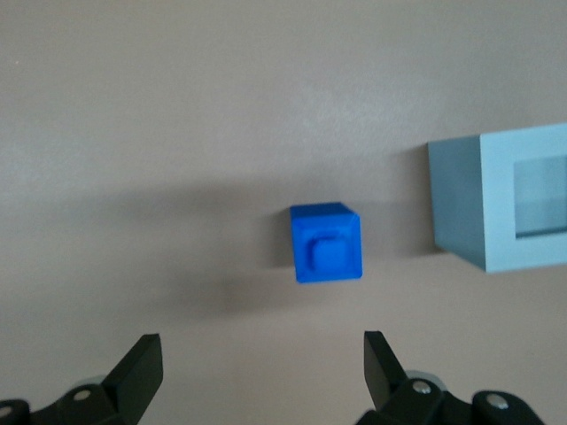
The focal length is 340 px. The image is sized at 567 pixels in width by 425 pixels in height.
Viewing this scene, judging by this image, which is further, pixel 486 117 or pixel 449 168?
pixel 486 117

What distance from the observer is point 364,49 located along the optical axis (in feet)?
0.898

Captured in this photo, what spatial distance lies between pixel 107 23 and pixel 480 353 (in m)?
0.425

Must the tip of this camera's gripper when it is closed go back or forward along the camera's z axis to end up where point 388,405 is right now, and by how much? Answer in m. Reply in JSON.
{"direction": "back", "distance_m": 0.065}

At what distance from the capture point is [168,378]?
1.006 ft

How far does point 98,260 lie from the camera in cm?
29.3

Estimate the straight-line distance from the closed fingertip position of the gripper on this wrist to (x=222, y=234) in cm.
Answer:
14.8

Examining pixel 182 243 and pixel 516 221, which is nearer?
pixel 516 221

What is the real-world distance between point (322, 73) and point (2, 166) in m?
0.277

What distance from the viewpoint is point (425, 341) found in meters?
0.305

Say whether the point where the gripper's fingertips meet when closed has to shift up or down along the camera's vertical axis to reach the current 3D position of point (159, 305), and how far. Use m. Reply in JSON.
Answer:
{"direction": "down", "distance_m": 0.029}

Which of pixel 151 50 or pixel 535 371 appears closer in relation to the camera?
pixel 151 50

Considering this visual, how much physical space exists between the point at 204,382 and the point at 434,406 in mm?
268

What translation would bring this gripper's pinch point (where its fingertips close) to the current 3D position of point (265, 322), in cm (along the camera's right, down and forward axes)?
(-1.0, 4.4, 14.7)

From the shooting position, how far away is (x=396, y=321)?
303 mm

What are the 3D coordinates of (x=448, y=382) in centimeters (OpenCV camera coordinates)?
(14.8, 15.5, 31.0)

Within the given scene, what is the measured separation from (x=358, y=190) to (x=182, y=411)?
0.836ft

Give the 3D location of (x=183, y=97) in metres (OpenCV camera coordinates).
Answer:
(-0.084, -0.094, 0.277)

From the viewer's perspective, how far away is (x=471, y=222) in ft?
0.738

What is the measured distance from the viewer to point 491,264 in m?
0.213

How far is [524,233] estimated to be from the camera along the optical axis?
225 mm

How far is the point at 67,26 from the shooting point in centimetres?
26.8

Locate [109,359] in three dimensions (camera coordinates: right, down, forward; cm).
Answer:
(-16.0, 13.1, 30.4)

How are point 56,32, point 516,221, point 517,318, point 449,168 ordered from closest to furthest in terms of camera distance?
point 516,221 → point 449,168 → point 56,32 → point 517,318

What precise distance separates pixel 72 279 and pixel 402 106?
12.51 inches

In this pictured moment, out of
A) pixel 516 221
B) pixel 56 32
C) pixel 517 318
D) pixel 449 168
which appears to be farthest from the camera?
pixel 517 318

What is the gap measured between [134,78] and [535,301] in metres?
0.395
